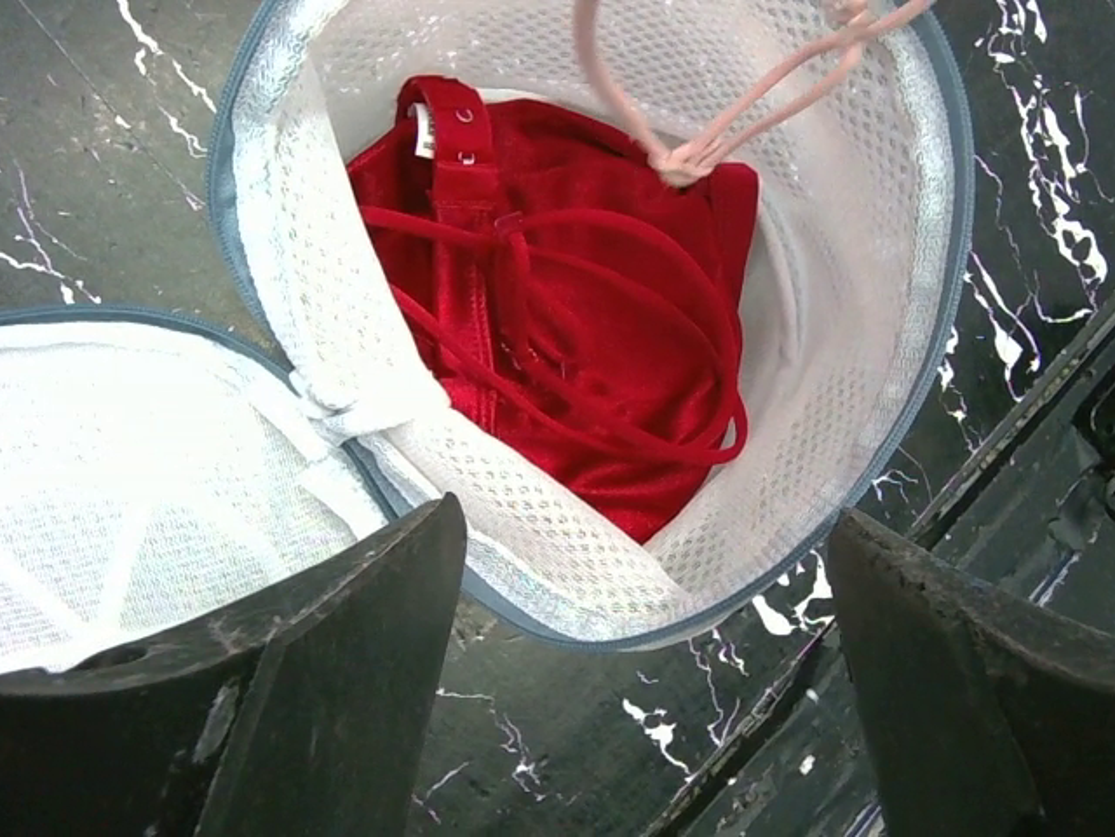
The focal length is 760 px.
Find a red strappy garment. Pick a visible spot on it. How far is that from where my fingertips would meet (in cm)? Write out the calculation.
Where the fingertips would meet: at (642, 521), depth ≈ 14.9 cm
Red strappy garment: at (565, 265), depth ≈ 22.3 cm
Forward = object depth - fingertip depth = 22.3 - 14.9 = 7.4 cm
Right of the fingertips ≈ -2.4 cm
Down from the fingertips ≈ -6.6 cm
Straight-line distance = sqrt(forward^2 + right^2 + down^2) = sqrt(7.4^2 + (-2.4)^2 + (-6.6)^2) = 10.2 cm
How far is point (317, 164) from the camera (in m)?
0.16
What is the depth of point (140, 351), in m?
0.18
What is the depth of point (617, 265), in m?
0.23
